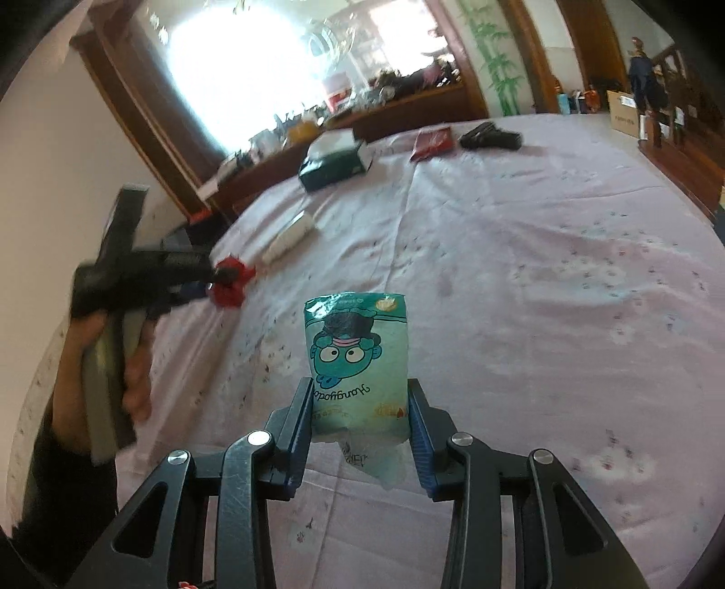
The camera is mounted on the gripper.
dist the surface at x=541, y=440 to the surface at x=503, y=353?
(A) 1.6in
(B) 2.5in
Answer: B
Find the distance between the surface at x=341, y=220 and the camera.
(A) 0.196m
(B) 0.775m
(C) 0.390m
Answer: C
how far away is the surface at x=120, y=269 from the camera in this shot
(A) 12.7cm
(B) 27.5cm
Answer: A
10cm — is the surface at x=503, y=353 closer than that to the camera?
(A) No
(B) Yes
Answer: A
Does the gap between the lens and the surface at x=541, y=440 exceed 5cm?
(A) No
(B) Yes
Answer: B
